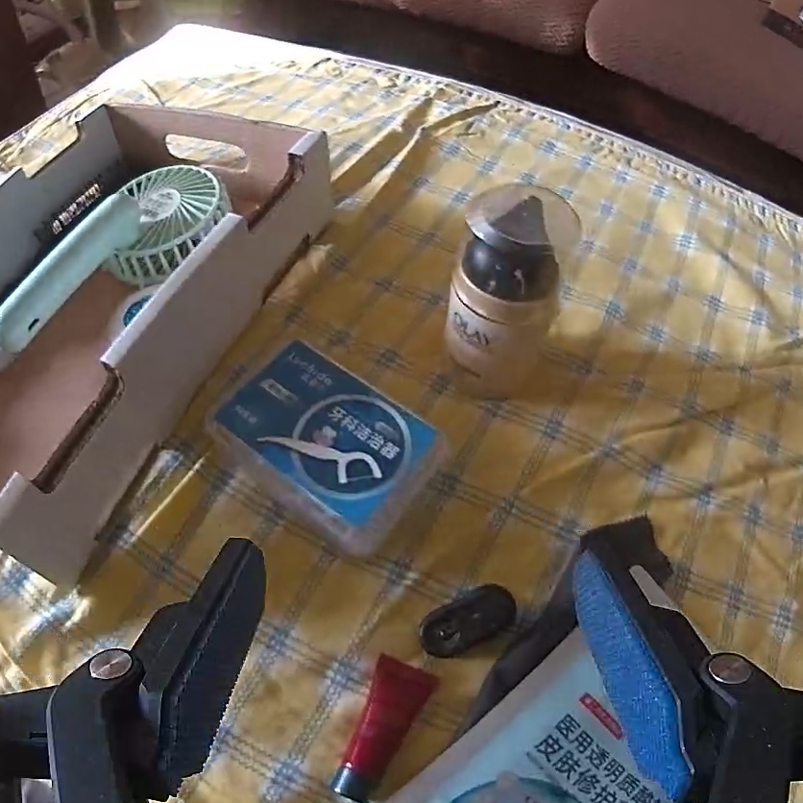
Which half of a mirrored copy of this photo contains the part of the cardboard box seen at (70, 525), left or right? Right
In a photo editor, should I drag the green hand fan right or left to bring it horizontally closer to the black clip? Right
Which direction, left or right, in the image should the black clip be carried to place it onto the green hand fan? Left
